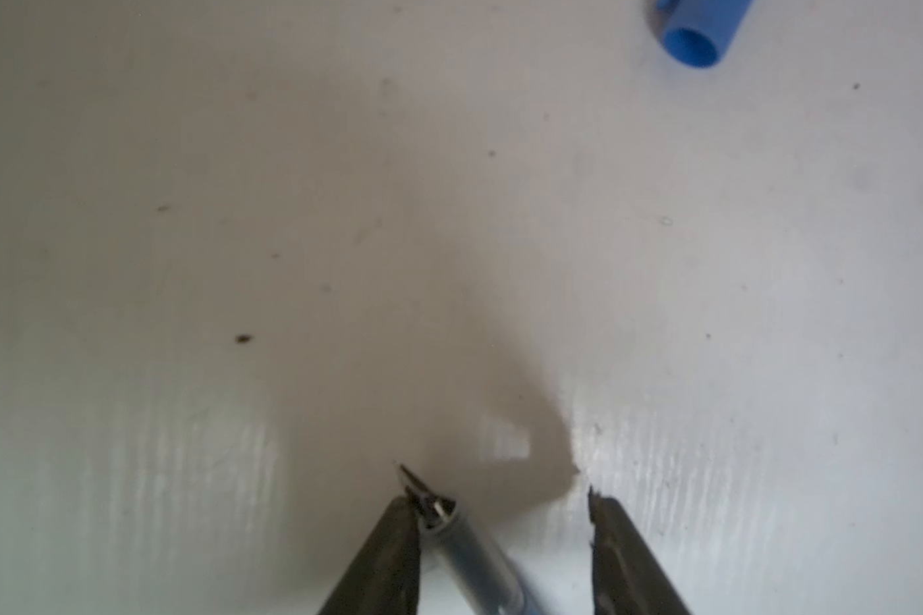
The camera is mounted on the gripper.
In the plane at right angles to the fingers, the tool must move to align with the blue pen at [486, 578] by 4 mm to the left and 16 mm down.
